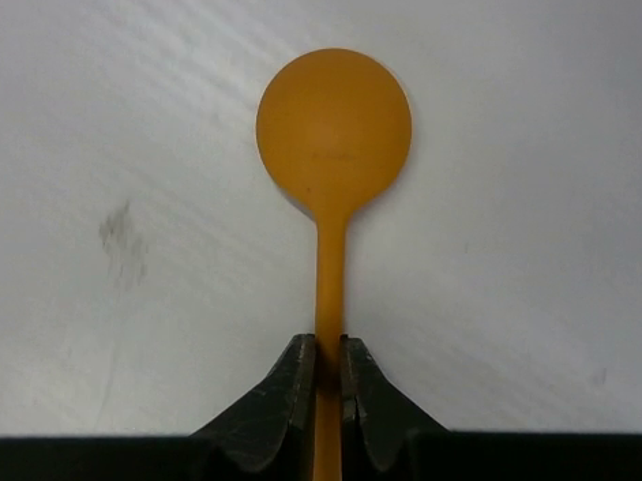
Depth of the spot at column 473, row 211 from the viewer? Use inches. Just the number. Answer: 5.8
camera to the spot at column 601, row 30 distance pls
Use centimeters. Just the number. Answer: 14.8
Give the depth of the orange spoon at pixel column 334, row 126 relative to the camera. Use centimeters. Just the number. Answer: 13.8
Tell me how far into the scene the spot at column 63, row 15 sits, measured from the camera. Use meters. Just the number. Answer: 0.151
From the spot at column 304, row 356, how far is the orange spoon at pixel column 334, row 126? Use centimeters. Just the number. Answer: 5.8
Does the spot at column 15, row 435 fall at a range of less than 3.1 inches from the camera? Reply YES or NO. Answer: NO
